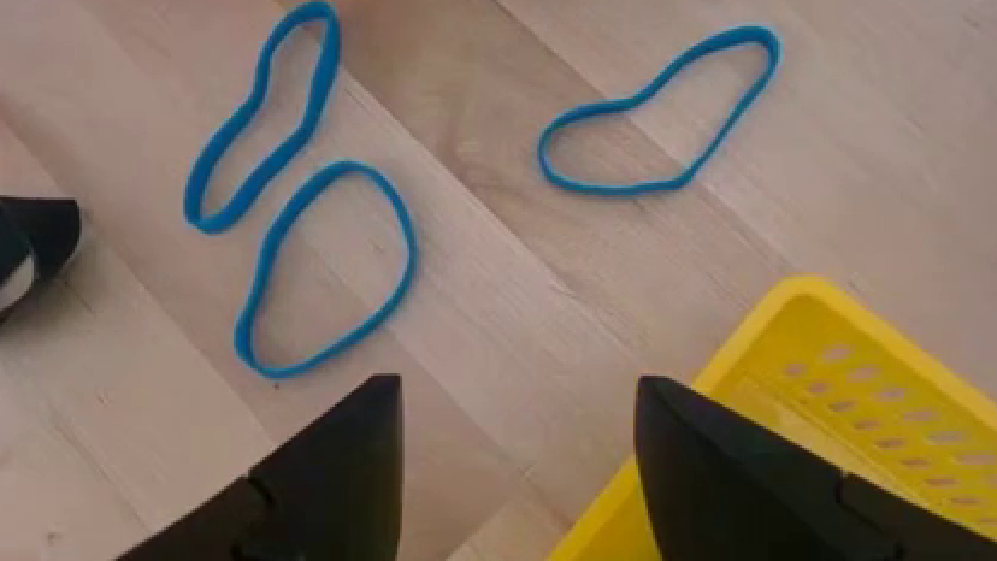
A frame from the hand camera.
Horizontal alignment with the yellow basket near <846, 403> requires moving which way, left or right?
Right
Still short of the yellow basket near <846, 403> after the jaws advance 0.03 m straight ahead? Return a boolean.
True
